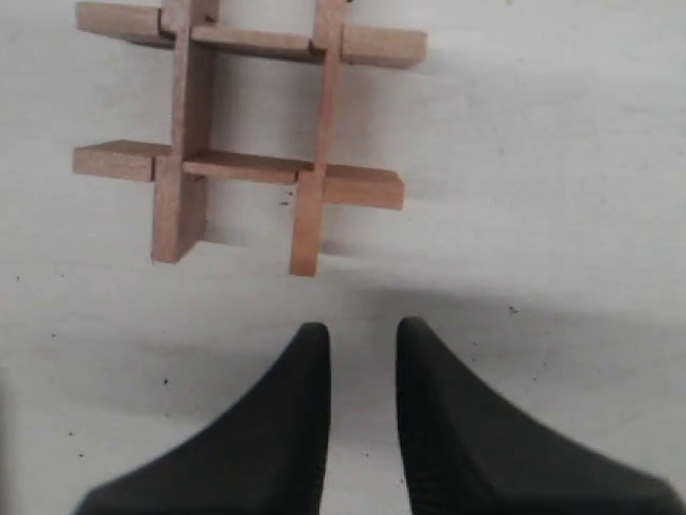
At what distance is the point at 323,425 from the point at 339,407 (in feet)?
0.193

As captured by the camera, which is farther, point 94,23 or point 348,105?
point 348,105

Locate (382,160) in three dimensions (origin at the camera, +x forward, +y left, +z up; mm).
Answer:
(145, -11, 21)

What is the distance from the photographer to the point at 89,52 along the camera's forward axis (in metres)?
0.139

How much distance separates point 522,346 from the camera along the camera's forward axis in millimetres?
155

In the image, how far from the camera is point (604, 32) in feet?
0.452

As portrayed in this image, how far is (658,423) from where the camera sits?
0.160 metres

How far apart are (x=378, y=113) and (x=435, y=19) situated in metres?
0.027

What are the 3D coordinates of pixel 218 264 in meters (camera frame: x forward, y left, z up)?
(0.151, 0.035, -0.008)

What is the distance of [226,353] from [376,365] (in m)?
0.045

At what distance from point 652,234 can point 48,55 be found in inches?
6.69

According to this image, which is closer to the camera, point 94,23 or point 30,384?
point 94,23

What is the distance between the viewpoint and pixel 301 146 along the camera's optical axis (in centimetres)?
14.4

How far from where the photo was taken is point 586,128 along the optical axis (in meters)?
0.143

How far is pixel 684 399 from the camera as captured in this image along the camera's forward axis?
159 mm

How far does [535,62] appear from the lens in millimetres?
139

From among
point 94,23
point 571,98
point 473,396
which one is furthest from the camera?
point 571,98

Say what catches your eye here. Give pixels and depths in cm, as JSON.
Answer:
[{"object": "puzzle", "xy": [249, 133], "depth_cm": 14.3}]
